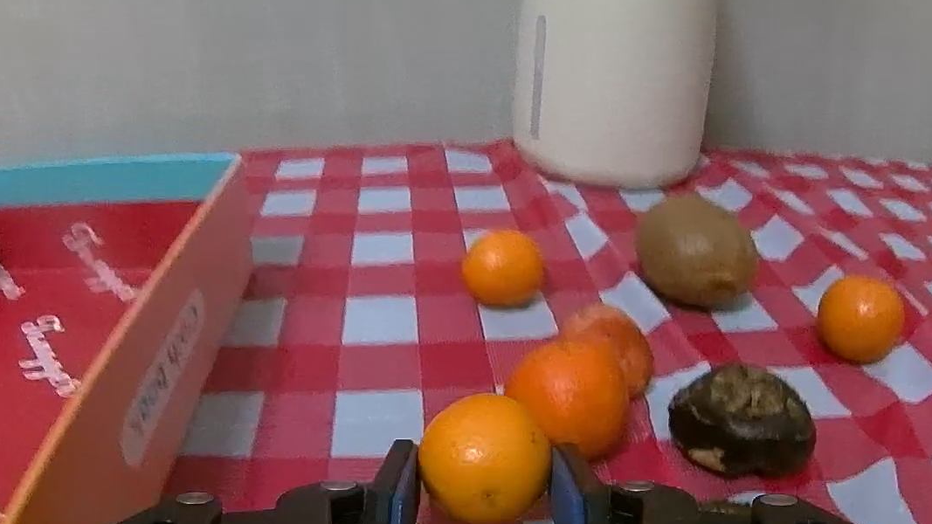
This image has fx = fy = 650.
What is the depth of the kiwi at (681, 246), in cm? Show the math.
Actual size ≈ 5.6 cm
Opposite edges: (637, 222), (751, 285)
Size in the image = √((751 − 637)² + (285 − 222)²) = 130 px
Depth = focal length × actual size ÷ size in the image = 650 × 5.6 ÷ 130 = 28.0 cm
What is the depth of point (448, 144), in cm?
44.8
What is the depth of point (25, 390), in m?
0.198
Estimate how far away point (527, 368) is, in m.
0.190
